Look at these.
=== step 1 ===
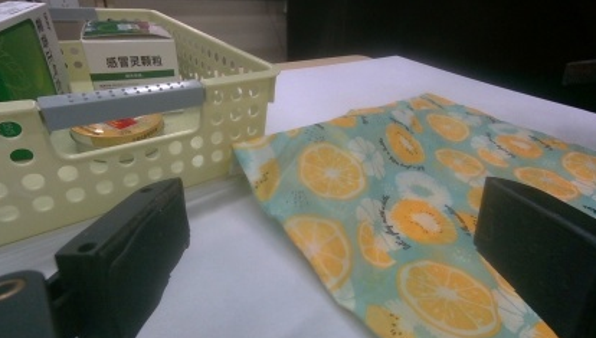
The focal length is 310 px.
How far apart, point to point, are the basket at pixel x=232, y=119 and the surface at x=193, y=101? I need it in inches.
I'd say 1.6 in.
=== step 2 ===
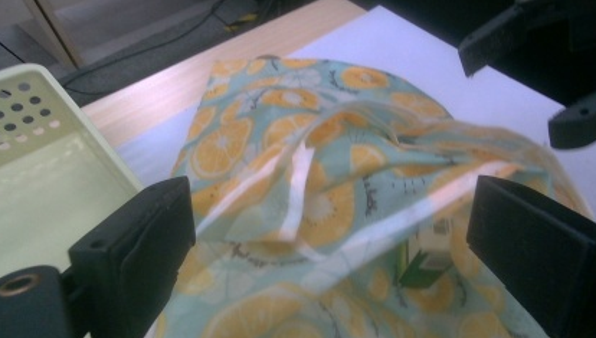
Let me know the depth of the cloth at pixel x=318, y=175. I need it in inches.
I'd say 6.6 in.
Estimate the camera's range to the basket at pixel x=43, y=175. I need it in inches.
It's roughly 12.1 in from the lens.
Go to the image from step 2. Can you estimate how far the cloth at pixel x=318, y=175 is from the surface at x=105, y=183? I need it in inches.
My estimate is 9.8 in.
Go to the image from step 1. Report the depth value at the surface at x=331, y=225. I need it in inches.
Close to 7.8 in.
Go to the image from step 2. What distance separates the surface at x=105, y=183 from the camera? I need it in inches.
It's 12.2 in away.
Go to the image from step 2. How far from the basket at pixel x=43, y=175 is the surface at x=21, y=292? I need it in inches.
Looks like 12.9 in.
